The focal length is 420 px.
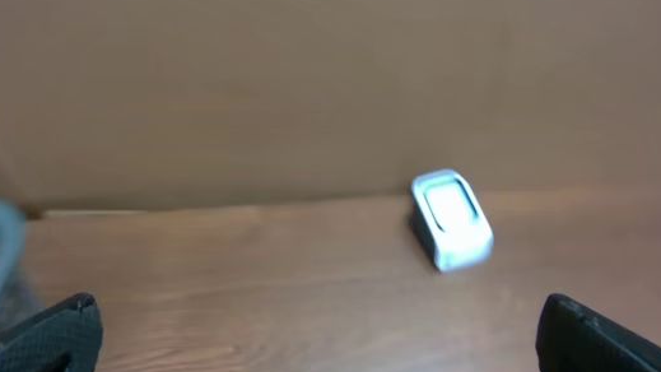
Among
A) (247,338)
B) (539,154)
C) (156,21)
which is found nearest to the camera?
(156,21)

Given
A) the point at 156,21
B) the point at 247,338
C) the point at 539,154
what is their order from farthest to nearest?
the point at 539,154, the point at 247,338, the point at 156,21

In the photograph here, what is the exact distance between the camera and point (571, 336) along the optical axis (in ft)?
0.26

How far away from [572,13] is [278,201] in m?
0.53

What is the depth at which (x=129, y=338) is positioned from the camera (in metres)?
0.57

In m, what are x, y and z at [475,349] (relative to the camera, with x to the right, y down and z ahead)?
(0.194, 0.219, 0.568)

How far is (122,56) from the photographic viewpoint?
553 millimetres

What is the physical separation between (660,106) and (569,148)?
0.14 metres

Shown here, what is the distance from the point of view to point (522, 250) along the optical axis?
0.68 meters

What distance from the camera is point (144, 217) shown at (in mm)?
719

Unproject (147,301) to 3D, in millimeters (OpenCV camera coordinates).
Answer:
(-273, 171, 608)

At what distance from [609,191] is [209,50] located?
0.74 meters

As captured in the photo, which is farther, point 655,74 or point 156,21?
point 655,74

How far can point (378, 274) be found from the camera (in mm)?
645

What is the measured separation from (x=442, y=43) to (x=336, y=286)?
0.38m

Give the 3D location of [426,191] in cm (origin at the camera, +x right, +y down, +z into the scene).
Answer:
(14.7, 0.8, 64.7)

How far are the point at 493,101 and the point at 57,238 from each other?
0.75m

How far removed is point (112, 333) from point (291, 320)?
251mm

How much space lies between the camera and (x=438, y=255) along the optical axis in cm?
62.4

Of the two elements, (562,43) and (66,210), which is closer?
(562,43)

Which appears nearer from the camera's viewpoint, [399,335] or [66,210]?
[399,335]

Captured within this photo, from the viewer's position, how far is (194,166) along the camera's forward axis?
701 millimetres

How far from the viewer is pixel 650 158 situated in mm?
758
